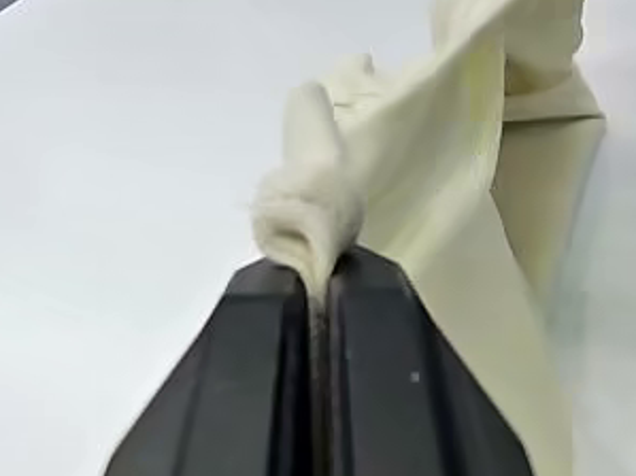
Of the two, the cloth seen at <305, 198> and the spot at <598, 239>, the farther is the spot at <598, 239>.
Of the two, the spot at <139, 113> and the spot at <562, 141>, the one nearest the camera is the spot at <562, 141>.
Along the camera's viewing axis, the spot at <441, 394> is 63 millimeters out.
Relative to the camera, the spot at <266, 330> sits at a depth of 70 millimeters.
